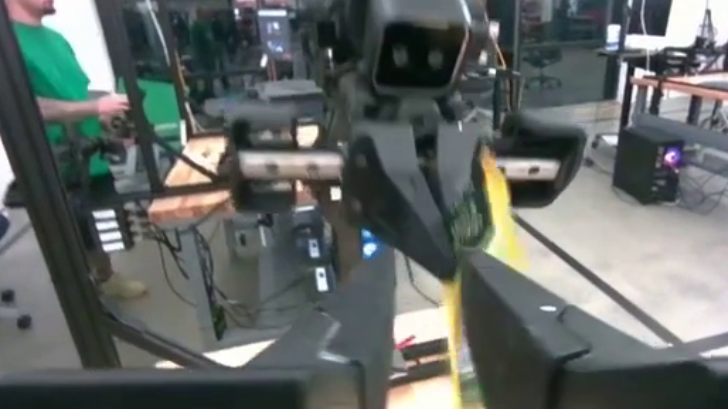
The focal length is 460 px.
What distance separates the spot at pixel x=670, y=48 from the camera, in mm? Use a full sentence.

Looking through the camera, the spot at pixel x=670, y=48 is about 3464 mm away.

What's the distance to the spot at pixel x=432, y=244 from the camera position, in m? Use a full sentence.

Measured from the camera, the spot at pixel x=432, y=244 is 0.18 m away.

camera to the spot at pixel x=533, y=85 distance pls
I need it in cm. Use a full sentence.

The distance between the lens and the spot at pixel x=533, y=85 is 538 cm.

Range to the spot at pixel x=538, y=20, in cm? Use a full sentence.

The range from the camera to the spot at pixel x=538, y=20 is 510 cm.

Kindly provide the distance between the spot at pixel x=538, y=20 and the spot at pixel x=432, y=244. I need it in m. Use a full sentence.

The vector from the spot at pixel x=538, y=20 to the spot at pixel x=432, y=244 has a length of 5.71 m.

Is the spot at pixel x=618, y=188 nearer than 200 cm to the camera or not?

no

